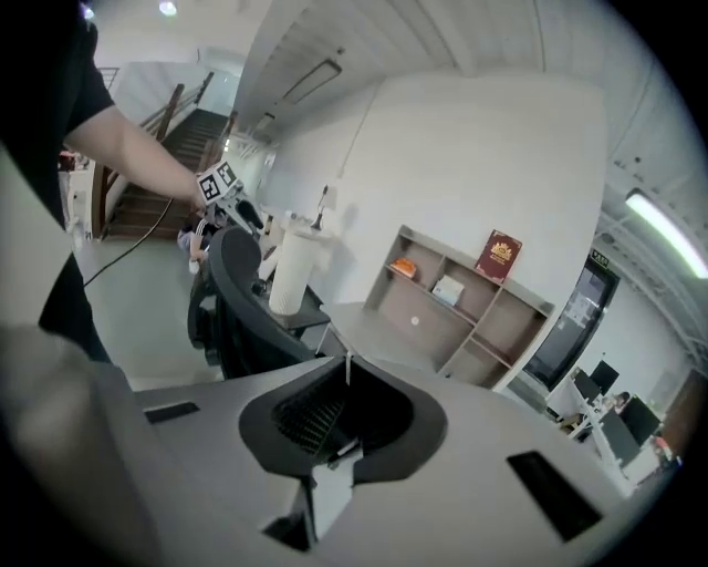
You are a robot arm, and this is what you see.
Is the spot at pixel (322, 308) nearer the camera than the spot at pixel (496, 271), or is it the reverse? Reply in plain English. Should be the spot at pixel (496, 271).
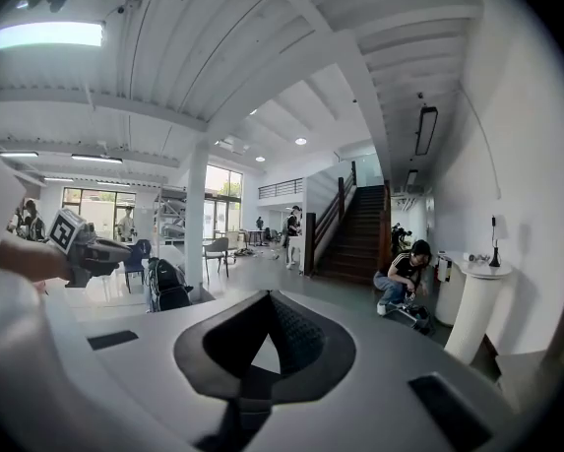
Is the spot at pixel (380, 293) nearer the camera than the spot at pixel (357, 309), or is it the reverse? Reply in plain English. Should be the spot at pixel (357, 309).
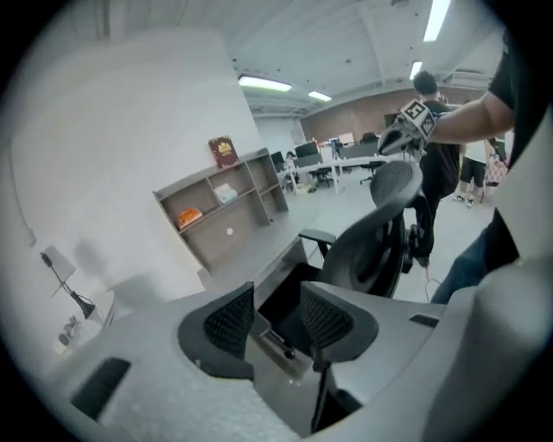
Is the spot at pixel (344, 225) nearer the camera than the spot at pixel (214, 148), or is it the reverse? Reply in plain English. Should be the spot at pixel (214, 148).
